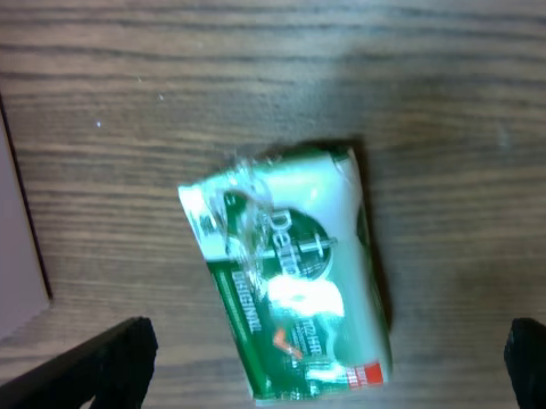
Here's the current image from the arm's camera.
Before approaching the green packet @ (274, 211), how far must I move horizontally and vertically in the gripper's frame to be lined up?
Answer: left by 1.5 centimeters, then up by 2.3 centimeters
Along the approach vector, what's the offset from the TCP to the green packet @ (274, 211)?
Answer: 2.6 centimeters
